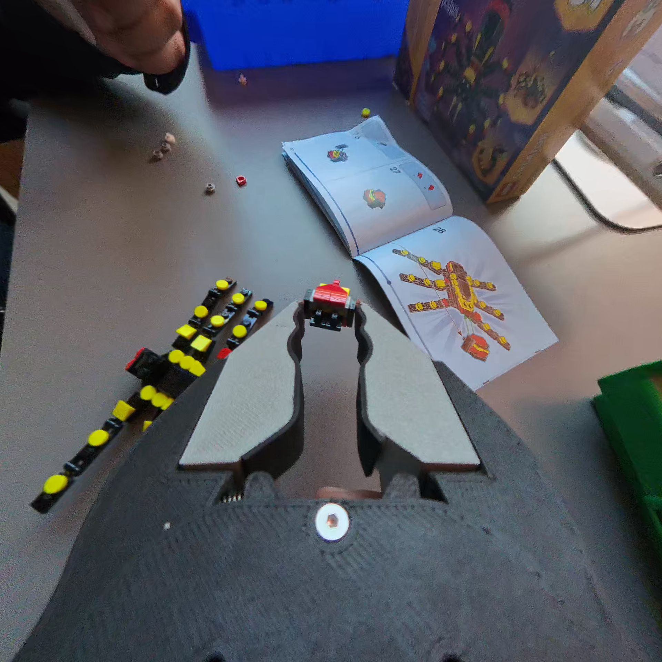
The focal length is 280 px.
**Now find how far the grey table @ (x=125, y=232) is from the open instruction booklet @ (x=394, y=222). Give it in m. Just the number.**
0.215

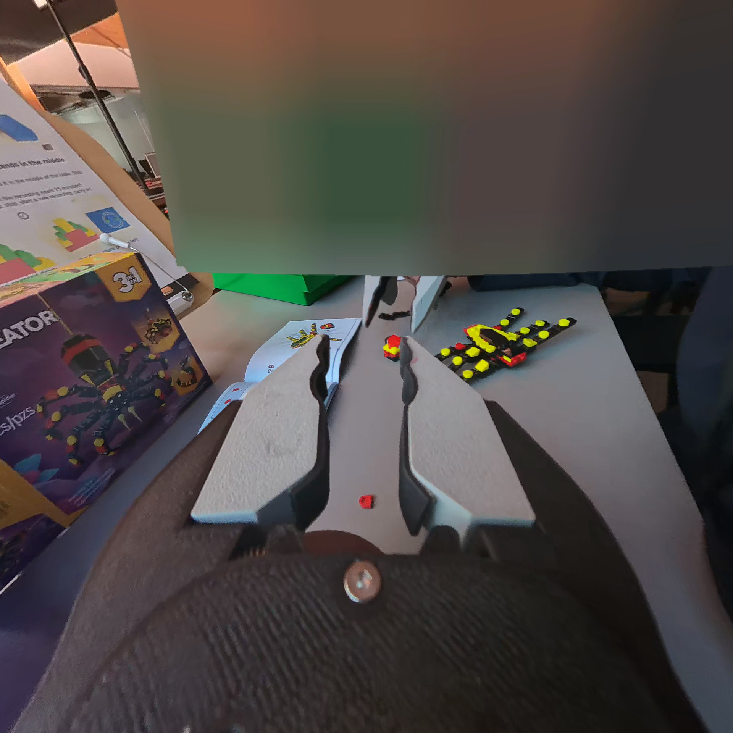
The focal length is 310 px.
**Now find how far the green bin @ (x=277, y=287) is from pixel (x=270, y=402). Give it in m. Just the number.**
0.401

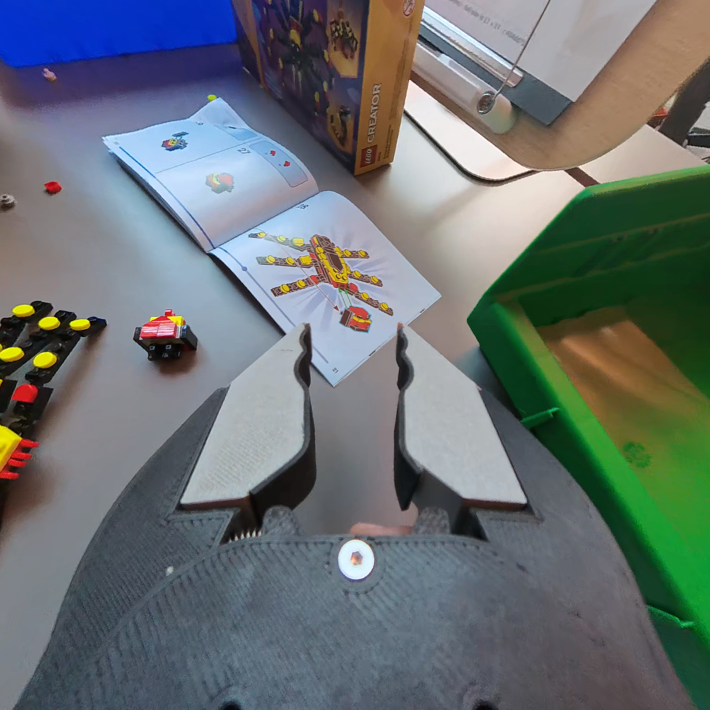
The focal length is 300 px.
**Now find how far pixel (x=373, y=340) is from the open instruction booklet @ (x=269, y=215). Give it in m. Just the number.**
0.127

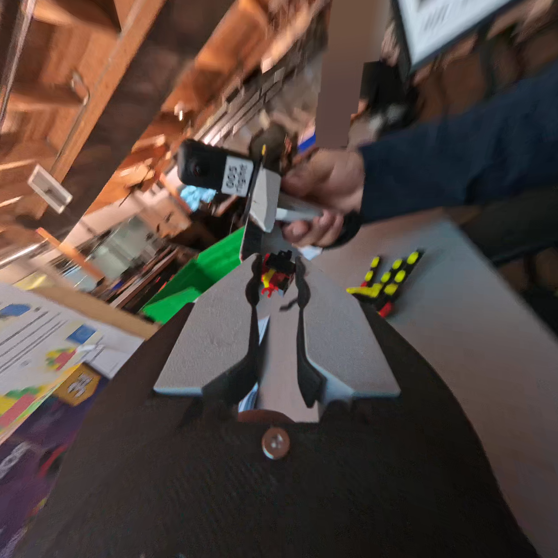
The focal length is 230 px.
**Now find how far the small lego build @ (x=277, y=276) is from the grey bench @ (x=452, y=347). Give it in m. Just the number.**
0.147

